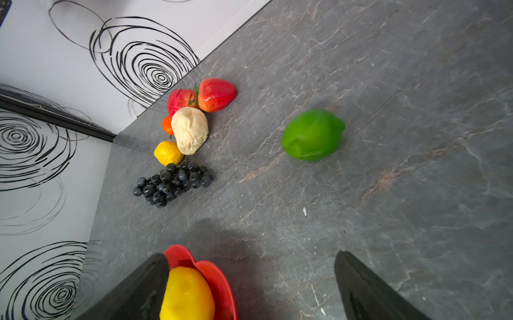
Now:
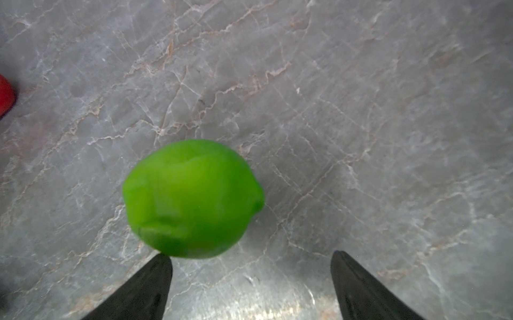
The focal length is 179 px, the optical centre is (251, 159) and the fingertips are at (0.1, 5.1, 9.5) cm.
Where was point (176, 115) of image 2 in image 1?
[305, 88]
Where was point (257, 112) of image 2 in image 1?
[348, 79]
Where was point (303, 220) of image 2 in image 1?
[372, 127]
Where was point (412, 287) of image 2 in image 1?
[453, 159]
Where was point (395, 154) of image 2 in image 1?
[438, 84]
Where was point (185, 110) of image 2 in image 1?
[309, 85]
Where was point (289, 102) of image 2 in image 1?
[367, 71]
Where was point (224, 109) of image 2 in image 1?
[330, 81]
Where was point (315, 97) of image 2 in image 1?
[383, 66]
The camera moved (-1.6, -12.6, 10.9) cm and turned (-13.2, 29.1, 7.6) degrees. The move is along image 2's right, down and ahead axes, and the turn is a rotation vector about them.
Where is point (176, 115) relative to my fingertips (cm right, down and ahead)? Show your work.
In image 1: (305, 88)
Lens distortion: small, but non-square pixels can throw off triangulation
Estimated depth ≈ 12.3 cm
Right of the camera ≈ -5.1 cm
Down from the camera ≈ -2.8 cm
Offset = (right, down, depth) − fingertips = (-5.1, -2.8, 12.3) − (0.1, 5.1, 9.5) = (-5.2, -7.9, 2.8) cm
If I closed now, would that point be between the fingertips? no
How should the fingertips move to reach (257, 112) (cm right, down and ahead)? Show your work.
In image 1: (348, 79)
Lens distortion: small, but non-square pixels can throw off triangulation
Estimated depth ≈ 11.5 cm
Right of the camera ≈ 0.4 cm
Down from the camera ≈ -2.8 cm
Offset = (right, down, depth) − fingertips = (0.4, -2.8, 11.5) − (0.1, 5.1, 9.5) = (0.3, -7.9, 2.0) cm
If I closed now, would that point be between the fingertips? no
